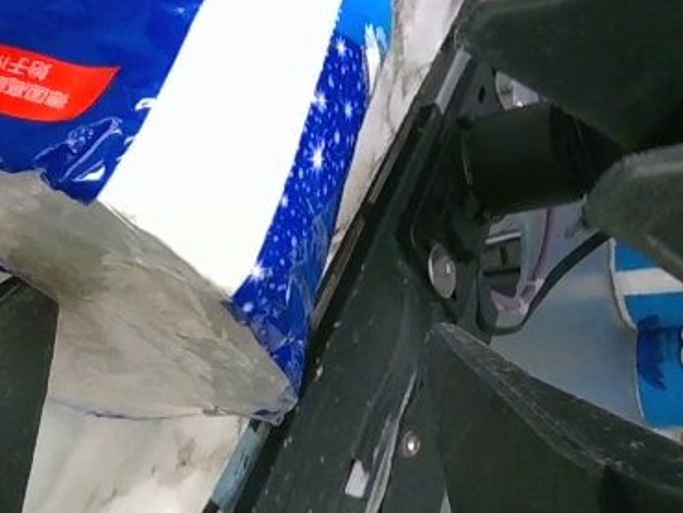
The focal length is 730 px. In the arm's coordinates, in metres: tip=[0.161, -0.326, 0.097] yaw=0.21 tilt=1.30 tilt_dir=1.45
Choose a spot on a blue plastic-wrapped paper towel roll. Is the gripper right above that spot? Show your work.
Blue plastic-wrapped paper towel roll: at (107, 104)
Spot straight below the gripper: (99, 361)
Offset right in the image ~ -0.049 m
Offset up in the image ~ 0.028 m
Image right, in the arm's axes = (cos(yaw), sin(yaw)) = (cos(0.21), sin(0.21)) = (0.978, 0.208)
Image up, in the arm's axes = (-sin(yaw), cos(yaw)) = (-0.208, 0.978)
Move = offset right * image right + offset up * image up = -0.049 * (0.978, 0.208) + 0.028 * (-0.208, 0.978) = (-0.054, 0.017) m
Target = tip + move = (0.161, -0.326) + (-0.054, 0.017) = (0.107, -0.309) m
Distance to move = sqrt((-0.054)**2 + 0.017**2) = 0.057 m
Lined up (within 0.02 m)? 0.057 >= 0.02, so no
